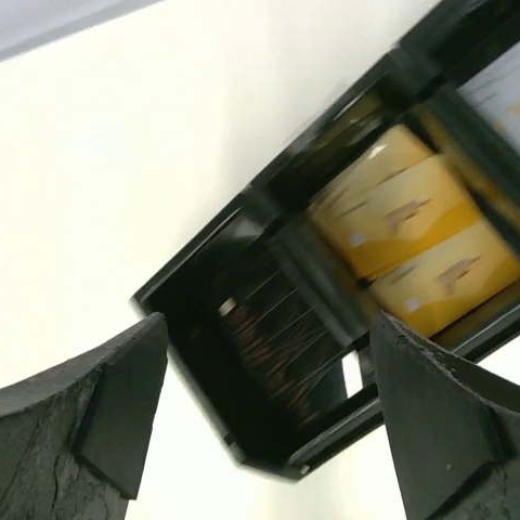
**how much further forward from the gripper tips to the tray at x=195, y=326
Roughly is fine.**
4 inches

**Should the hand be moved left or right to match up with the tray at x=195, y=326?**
left

